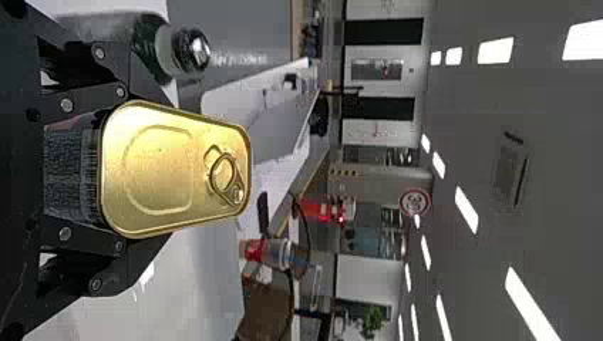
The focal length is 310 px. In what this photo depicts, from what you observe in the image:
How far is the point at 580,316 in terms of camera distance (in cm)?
232.5

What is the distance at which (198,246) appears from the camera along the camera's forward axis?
51.4cm

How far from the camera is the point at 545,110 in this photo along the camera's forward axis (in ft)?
9.798

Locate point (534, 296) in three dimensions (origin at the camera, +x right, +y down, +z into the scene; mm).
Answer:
(2231, 1223, 2928)

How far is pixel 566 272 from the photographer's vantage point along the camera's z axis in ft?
8.212

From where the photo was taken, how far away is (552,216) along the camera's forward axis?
8.989 ft

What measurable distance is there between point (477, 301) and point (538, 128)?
2.613 meters

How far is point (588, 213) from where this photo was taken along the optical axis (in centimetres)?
231.6

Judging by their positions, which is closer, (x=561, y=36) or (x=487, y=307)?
(x=561, y=36)

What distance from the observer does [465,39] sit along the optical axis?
232.86 inches

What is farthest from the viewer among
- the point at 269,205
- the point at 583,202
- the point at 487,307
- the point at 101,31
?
the point at 487,307

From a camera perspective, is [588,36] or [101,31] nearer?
[101,31]

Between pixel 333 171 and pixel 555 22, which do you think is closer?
pixel 555 22

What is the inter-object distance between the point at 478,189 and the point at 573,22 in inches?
100.82

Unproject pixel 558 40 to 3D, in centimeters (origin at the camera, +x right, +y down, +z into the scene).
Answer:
(241.7, -121.9, 287.6)

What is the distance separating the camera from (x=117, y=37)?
253 mm

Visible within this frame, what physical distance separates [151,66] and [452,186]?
258.76 inches

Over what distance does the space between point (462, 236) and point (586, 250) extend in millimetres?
2961

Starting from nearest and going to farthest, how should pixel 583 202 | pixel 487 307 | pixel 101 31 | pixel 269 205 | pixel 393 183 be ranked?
pixel 101 31 → pixel 269 205 → pixel 583 202 → pixel 487 307 → pixel 393 183

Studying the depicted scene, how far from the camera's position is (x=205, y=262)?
522 millimetres

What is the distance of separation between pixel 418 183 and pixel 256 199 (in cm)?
761.8

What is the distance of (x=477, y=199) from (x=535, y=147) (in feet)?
5.665

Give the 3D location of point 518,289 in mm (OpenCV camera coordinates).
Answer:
(2265, 1257, 3188)
